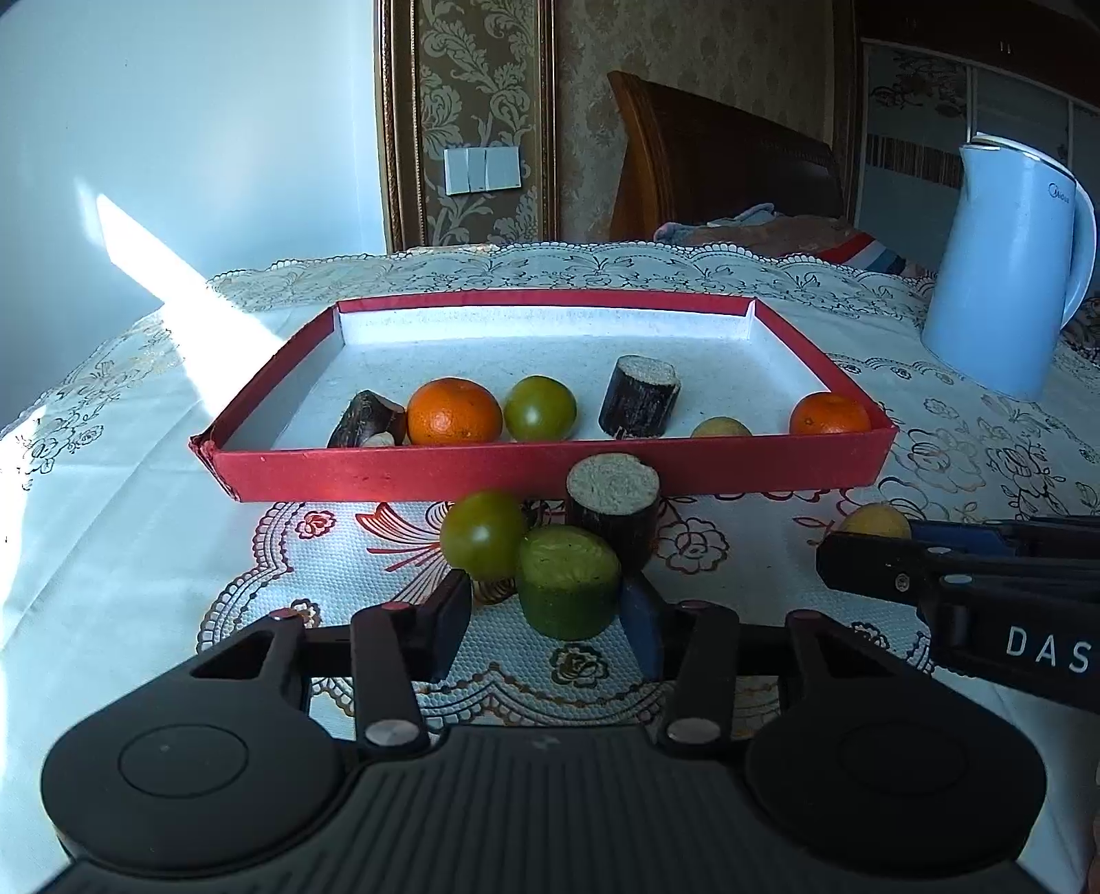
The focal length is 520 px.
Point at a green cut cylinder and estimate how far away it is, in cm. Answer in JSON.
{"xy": [568, 585], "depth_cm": 14.5}
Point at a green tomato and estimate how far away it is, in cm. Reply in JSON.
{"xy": [482, 533], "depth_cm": 16.4}
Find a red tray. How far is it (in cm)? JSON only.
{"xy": [551, 474], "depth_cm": 20.1}
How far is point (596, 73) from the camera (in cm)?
98.2
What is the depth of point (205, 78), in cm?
50.4
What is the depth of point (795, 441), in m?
0.197
